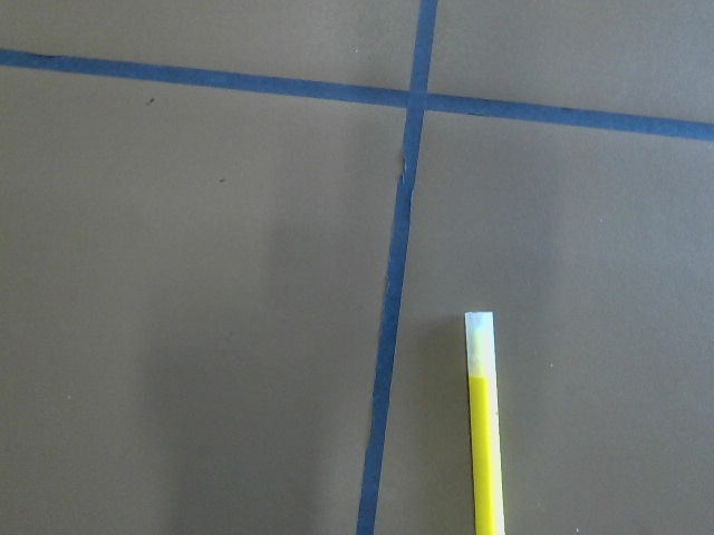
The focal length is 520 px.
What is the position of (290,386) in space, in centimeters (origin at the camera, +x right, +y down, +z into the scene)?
(-4.0, 7.1, 30.4)

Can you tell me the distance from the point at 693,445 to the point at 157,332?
0.320 metres

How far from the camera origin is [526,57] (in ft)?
1.004

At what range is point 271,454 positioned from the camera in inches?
11.93

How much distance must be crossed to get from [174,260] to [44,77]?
13.9cm

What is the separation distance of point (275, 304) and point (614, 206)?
208mm

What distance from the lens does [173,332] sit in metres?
0.307

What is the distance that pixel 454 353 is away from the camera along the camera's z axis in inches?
11.89

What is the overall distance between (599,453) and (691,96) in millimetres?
216

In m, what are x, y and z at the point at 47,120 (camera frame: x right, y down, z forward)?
(-0.189, -0.088, 0.313)

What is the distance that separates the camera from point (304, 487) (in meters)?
0.302

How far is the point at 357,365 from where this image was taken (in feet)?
0.996

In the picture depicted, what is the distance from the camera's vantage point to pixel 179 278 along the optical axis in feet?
1.010

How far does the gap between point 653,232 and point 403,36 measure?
7.38 inches

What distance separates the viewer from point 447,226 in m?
0.304

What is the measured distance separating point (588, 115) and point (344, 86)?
0.145m

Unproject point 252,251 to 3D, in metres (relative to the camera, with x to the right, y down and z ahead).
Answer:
(-0.063, -0.009, 0.307)

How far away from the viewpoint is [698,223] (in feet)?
0.986
